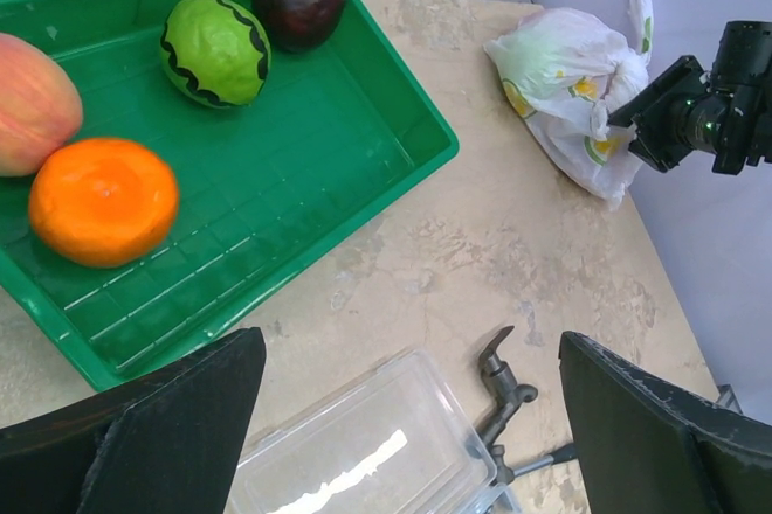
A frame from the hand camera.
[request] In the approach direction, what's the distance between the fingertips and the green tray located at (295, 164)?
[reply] 28.8 cm.
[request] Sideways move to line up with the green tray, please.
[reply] 11.9 cm to the left.
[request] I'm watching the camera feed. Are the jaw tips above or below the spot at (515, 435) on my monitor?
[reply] Above.
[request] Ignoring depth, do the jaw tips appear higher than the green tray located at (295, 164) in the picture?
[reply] No.
